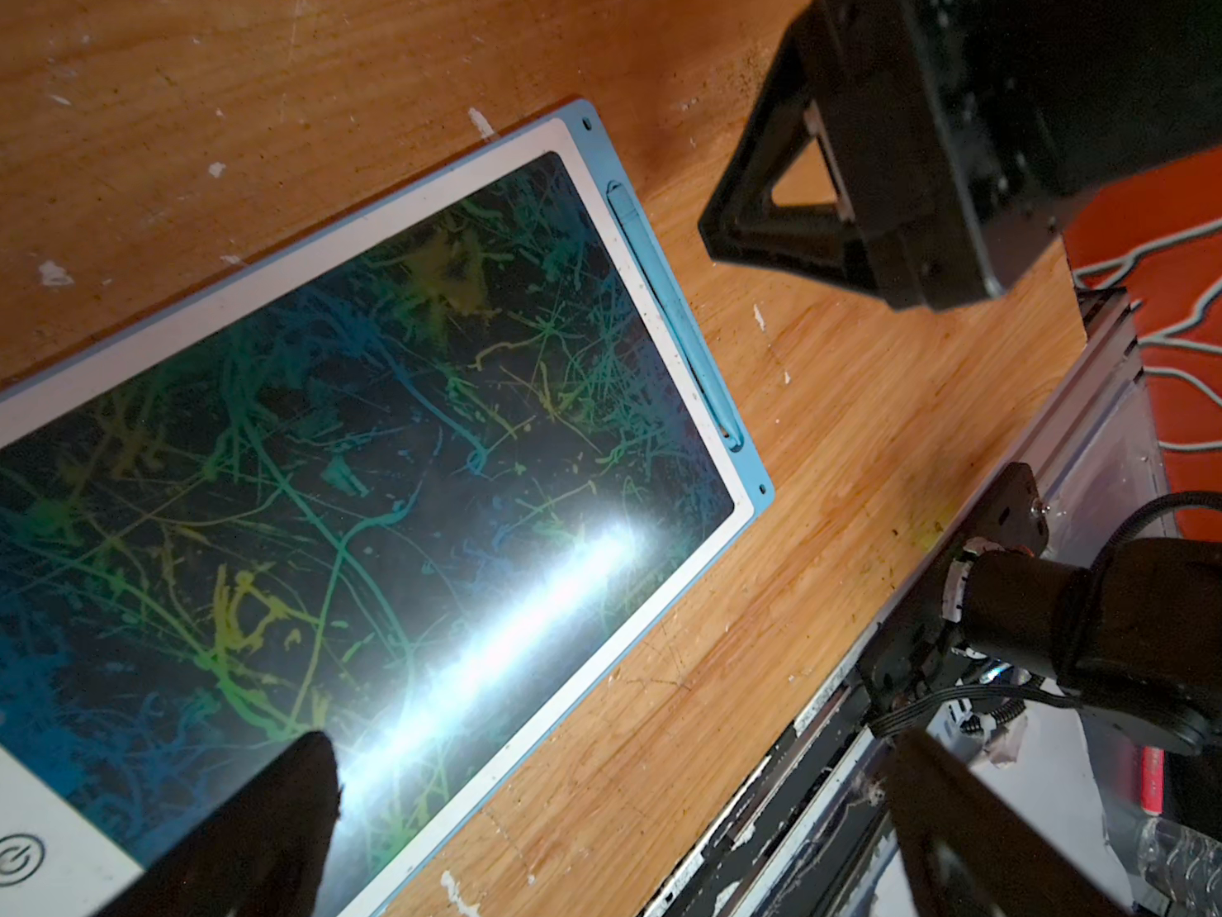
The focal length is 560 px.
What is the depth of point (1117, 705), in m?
0.268
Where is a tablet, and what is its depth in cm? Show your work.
Position in the image: (353, 506)
Edge pixels: (137, 325), (415, 869)
Size in the image = sqrt((415 - 137)^2 + (869 - 325)^2) = 611 px
Physical size: about 19.3 cm
Depth = focal length * physical size / size in the image = 560 * 19.3 / 611 = 17.7 cm
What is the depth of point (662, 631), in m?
0.257
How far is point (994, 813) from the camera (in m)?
0.073
